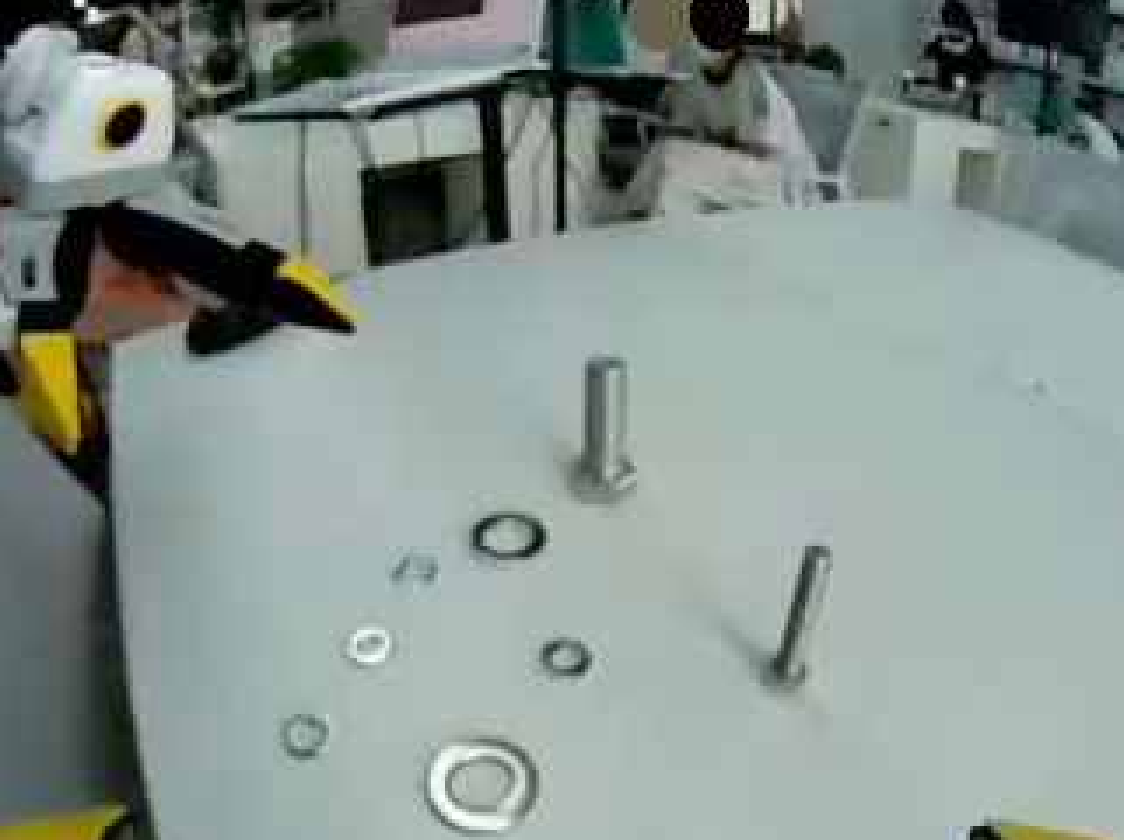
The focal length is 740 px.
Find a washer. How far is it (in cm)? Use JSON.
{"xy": [470, 820], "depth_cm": 21.5}
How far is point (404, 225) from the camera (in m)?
2.45
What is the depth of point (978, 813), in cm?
20.0
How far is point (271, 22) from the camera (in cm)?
351.8
